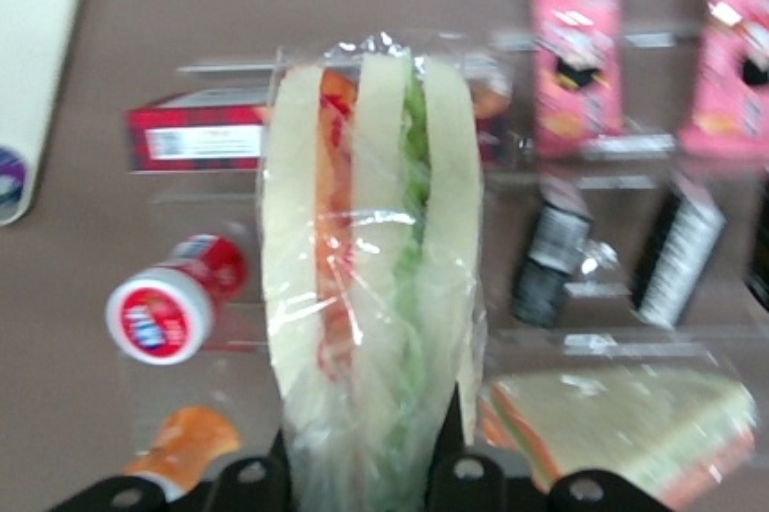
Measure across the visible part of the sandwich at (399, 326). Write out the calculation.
Real size ≈ 4.2 cm
Endpoints: (268, 326), (473, 326)
Size in pixels = 473 - 268 = 205 px
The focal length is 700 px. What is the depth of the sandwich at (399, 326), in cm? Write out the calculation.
Depth = focal length · real size / size in pixels = 700 · 4.2 / 205 = 14.3 cm
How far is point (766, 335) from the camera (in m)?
0.527
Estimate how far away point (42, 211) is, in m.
0.581
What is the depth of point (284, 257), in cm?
14.4
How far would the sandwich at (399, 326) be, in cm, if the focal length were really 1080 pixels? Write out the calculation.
Depth = focal length · real size / size in pixels = 1080 · 4.2 / 205 = 22.1 cm
